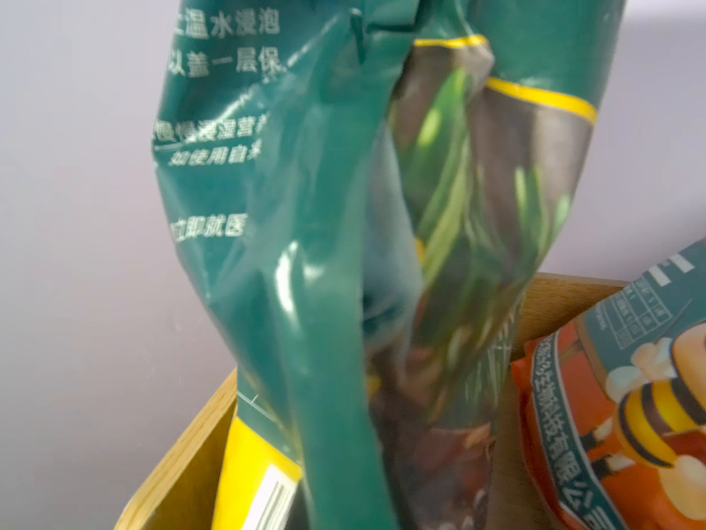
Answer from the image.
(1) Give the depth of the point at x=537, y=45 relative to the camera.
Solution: ~96mm.
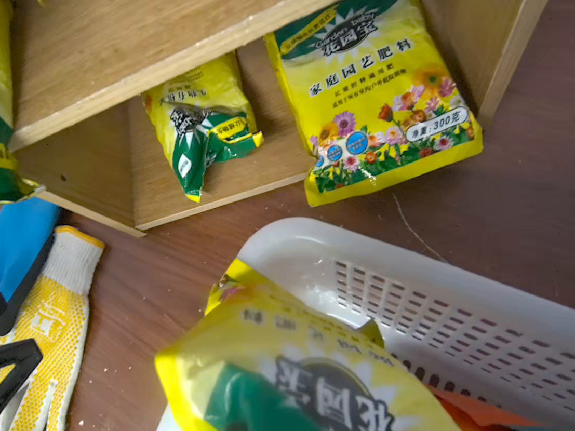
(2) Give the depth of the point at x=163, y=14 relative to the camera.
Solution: ~176mm.
